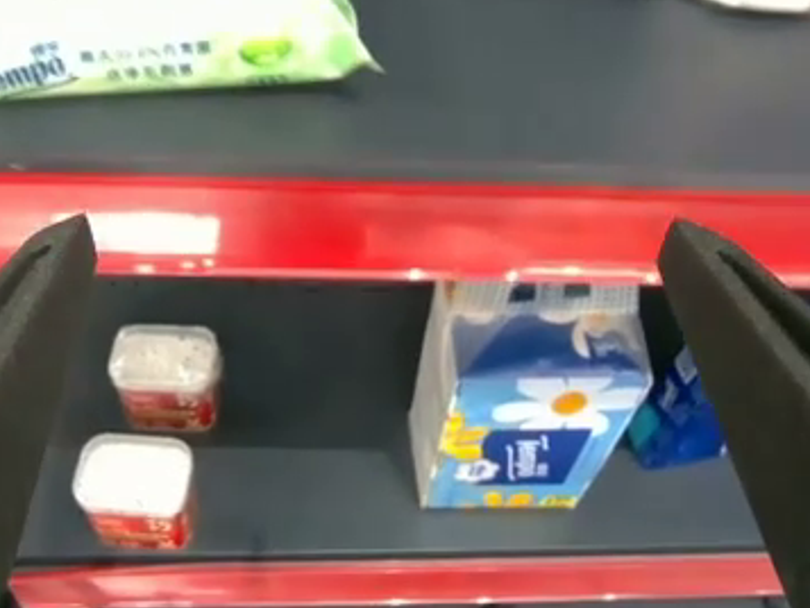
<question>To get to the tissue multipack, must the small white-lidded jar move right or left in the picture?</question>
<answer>Right</answer>
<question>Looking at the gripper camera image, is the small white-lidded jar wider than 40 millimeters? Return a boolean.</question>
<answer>True</answer>
